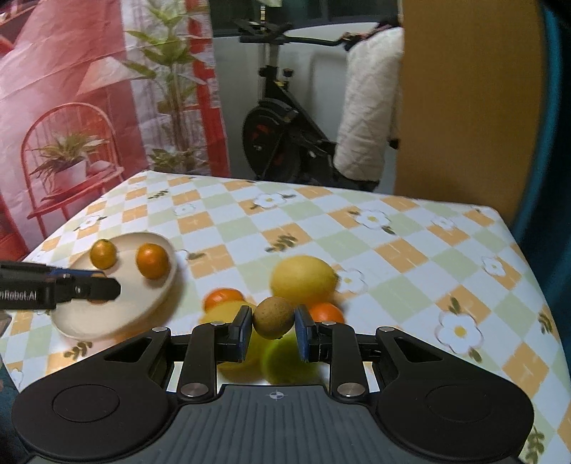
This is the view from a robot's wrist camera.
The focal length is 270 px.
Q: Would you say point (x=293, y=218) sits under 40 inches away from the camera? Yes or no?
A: yes
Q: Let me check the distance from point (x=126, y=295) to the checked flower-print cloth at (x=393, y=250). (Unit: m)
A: 0.349 metres
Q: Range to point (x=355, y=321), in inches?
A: 9.8 inches
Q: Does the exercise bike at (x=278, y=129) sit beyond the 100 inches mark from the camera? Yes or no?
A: no
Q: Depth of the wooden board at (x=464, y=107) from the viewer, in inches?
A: 14.4 inches
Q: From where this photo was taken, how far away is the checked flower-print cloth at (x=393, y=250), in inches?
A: 12.9 inches
